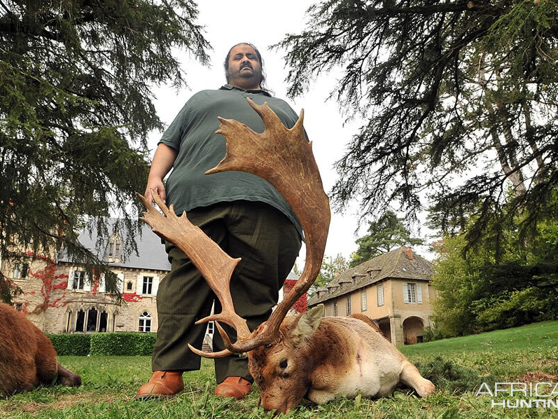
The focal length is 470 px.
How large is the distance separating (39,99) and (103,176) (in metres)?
1.91

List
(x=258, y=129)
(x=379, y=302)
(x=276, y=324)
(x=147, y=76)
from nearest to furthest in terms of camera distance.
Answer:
(x=276, y=324) → (x=258, y=129) → (x=147, y=76) → (x=379, y=302)

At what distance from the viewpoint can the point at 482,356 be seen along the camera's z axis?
6.44 m

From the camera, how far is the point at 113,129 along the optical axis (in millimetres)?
7576

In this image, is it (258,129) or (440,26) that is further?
(440,26)

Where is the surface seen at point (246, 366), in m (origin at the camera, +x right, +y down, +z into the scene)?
(-0.21, 1.01, 3.03)

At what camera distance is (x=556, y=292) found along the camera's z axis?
14.2 metres

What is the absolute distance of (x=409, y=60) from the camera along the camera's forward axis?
891 centimetres

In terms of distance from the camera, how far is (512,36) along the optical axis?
522 centimetres

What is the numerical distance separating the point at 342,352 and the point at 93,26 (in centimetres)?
913

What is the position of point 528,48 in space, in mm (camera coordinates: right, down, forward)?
(2920, -1877, 5402)

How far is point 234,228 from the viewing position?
10.6 ft

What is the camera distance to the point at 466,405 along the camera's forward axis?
2207 millimetres

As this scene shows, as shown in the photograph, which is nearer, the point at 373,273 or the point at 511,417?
the point at 511,417

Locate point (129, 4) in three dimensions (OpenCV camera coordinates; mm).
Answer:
(-2714, -3713, 8562)

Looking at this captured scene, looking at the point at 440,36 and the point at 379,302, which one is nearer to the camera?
the point at 440,36

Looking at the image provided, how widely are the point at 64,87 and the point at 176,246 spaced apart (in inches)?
261

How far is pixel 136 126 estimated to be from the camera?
10.2 metres

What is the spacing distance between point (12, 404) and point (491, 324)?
29.3 metres

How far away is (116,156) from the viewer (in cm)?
781

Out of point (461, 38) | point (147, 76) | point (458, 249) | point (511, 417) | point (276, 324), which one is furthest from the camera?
point (458, 249)

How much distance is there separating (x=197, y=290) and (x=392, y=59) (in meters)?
6.87

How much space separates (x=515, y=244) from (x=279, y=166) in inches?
343
